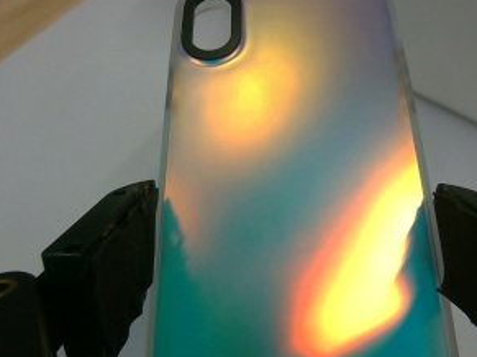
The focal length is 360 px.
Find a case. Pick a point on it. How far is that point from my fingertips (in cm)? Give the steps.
Where the fingertips would meet: at (291, 215), depth ≈ 11.4 cm
Case: at (290, 198), depth ≈ 8.5 cm
Ahead = object depth − fingertip depth = 8.5 − 11.4 = -2.9 cm
Right of the fingertips ≈ -0.2 cm
Down from the fingertips ≈ -0.6 cm
Total distance = √(ahead² + right² + down²) = √((-2.9)² + (-0.2)² + (-0.6)²) = 3.0 cm
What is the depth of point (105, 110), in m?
0.221
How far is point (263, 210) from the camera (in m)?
0.084
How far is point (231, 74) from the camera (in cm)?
9.8
